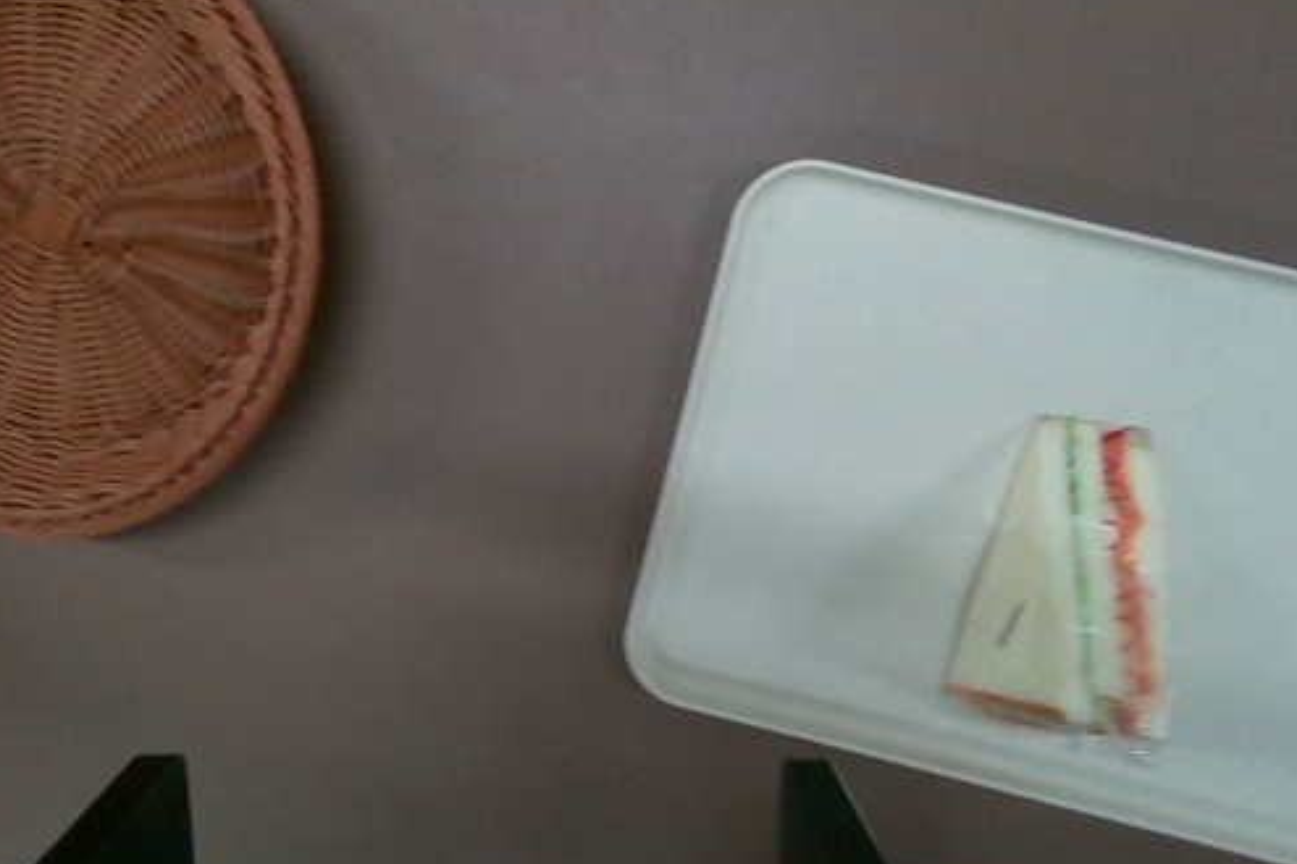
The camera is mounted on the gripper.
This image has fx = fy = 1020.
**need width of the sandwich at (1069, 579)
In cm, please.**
7.9 centimetres

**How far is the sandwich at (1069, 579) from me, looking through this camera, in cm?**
41.7 centimetres

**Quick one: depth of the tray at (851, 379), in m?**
0.474 metres

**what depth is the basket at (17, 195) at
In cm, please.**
49.2 centimetres

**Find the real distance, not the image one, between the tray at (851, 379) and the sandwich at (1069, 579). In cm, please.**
12.7 centimetres

